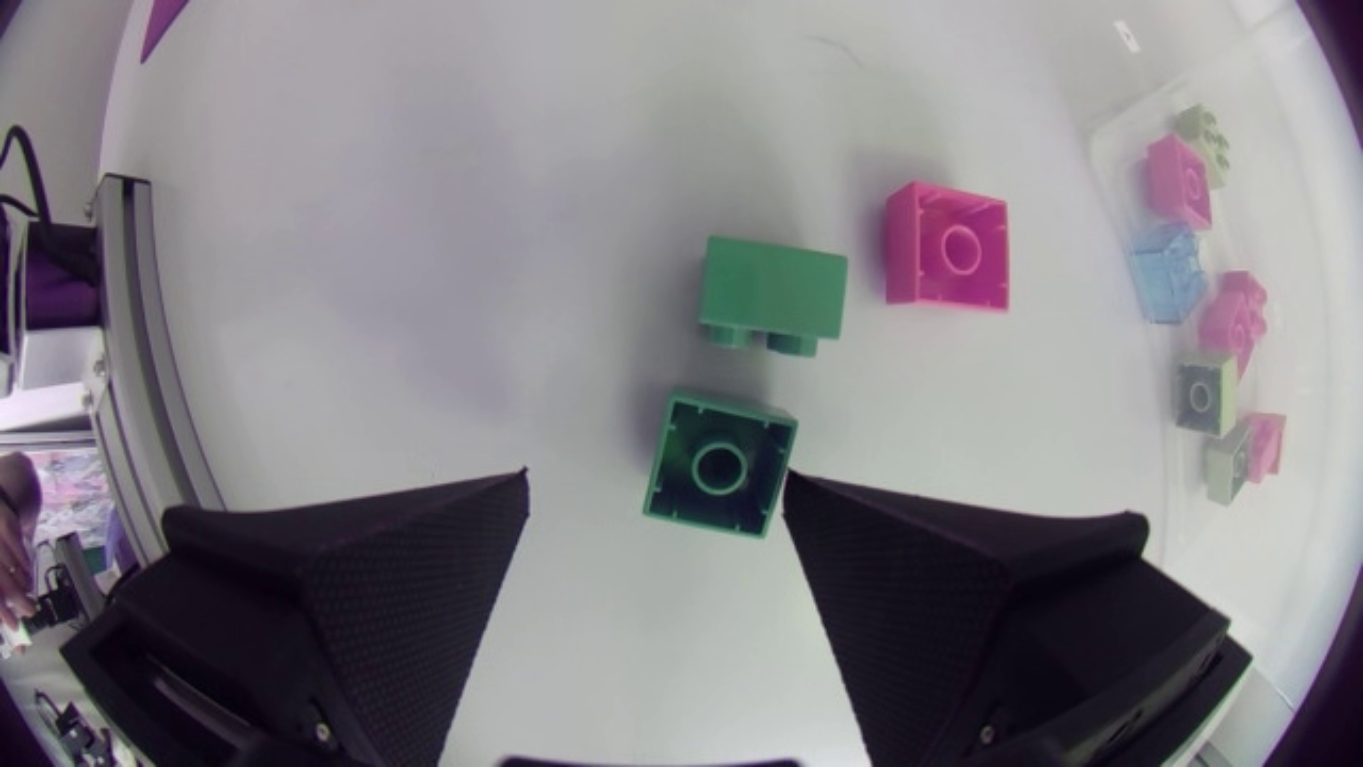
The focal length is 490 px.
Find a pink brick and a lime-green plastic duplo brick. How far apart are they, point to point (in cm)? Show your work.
Pink brick: at (944, 222), depth: about 11.0 cm
Lime-green plastic duplo brick: at (774, 290), depth: about 10.1 cm
Offset in the image plane: about 5.5 cm
Depth offset = 11.0 - 10.1 = 0.9 cm
Straight-line distance = sqrt(offset in the image plane^2 + depth offset^2) = sqrt(5.5^2 + 0.9^2) = 5.6 cm
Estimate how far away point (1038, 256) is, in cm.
12.5
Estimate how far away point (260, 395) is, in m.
0.144
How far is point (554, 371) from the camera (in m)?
0.136
